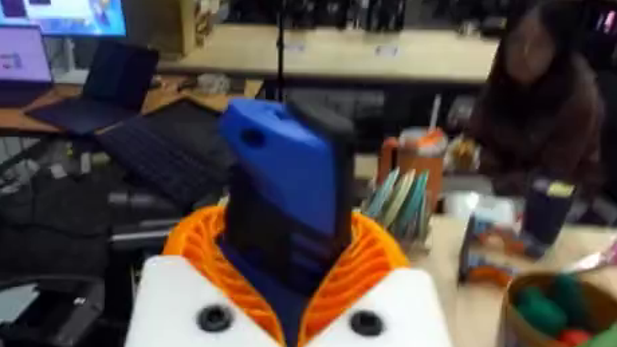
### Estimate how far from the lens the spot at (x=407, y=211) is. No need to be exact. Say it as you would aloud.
Seventy-eight centimetres

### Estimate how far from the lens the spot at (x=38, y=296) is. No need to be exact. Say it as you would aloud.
Thirty-six centimetres

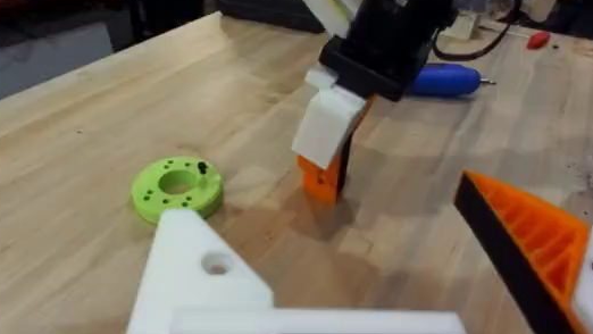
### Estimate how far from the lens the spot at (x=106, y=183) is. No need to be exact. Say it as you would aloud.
Forty-three centimetres

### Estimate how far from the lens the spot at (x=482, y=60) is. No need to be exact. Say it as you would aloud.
Seventy-three centimetres

